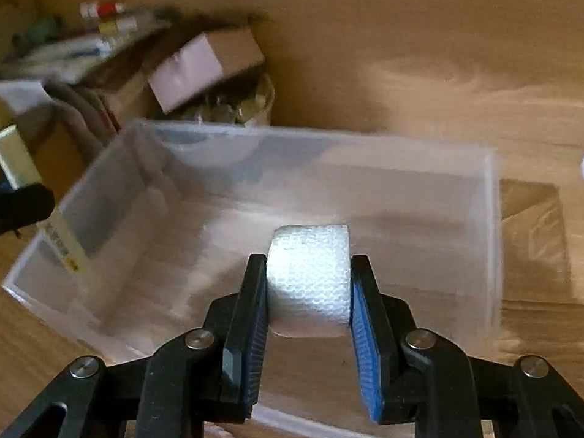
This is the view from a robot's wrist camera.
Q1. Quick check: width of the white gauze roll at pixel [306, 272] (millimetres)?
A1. 24 millimetres.

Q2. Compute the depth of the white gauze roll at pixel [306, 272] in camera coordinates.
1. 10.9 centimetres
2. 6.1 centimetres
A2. 1. 10.9 centimetres

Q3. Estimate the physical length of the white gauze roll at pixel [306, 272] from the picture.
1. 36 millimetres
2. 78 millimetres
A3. 1. 36 millimetres

